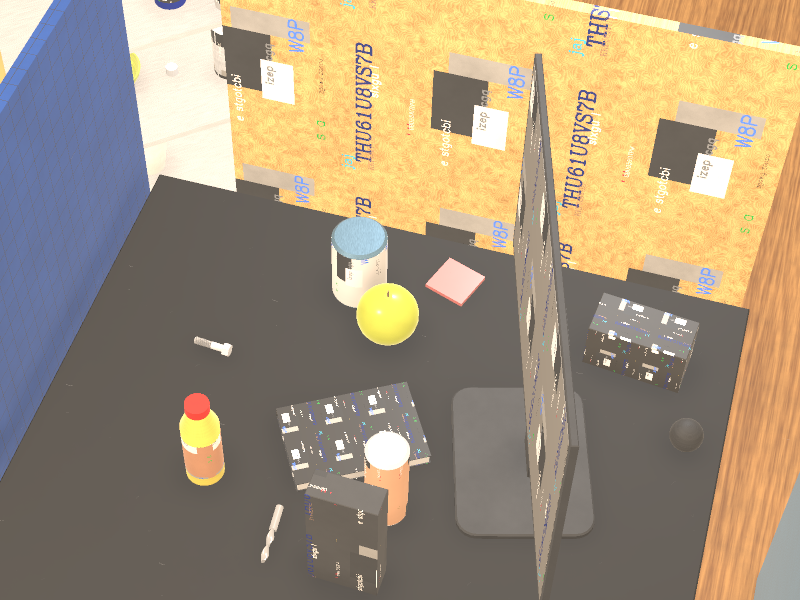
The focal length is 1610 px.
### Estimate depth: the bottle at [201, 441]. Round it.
approximately 1.9 metres

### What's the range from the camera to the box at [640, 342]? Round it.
approximately 2.0 metres

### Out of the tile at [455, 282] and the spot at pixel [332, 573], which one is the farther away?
the tile at [455, 282]

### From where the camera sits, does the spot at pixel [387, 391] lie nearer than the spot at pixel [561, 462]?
no

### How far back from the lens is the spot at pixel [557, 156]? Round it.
approximately 2.5 metres

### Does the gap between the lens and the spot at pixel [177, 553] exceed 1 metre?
yes

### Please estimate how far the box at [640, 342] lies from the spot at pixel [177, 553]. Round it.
approximately 0.6 metres

